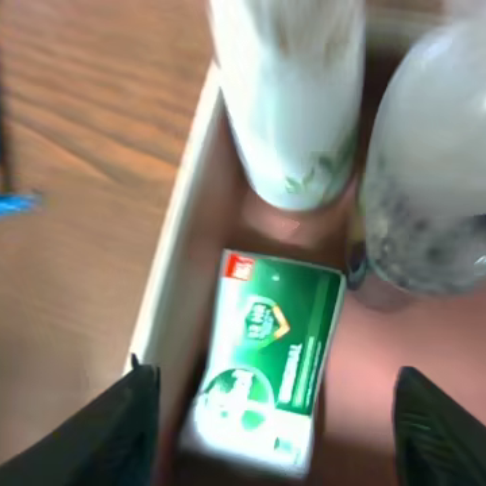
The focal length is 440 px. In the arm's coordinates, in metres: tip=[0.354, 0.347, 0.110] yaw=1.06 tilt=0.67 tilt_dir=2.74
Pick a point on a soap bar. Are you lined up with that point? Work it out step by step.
Soap bar: at (247, 427)
Spot straight below the gripper: (295, 376)
Offset right in the image ~ -0.021 m
Offset up in the image ~ -0.021 m
Image right, in the arm's axes = (cos(yaw), sin(yaw)) = (cos(1.06), sin(1.06)) = (0.489, 0.872)
Image up, in the arm's axes = (-sin(yaw), cos(yaw)) = (-0.872, 0.489)
Move = offset right * image right + offset up * image up = -0.021 * (0.489, 0.872) + (-0.021) * (-0.872, 0.489) = (0.008, -0.029) m
Goal = tip + move = (0.354, 0.347) + (0.008, -0.029) = (0.362, 0.318) m
Distance to move = sqrt(0.008**2 + (-0.029)**2) = 0.030 m
Lined up (within 0.02 m)? 0.030 >= 0.02, so no
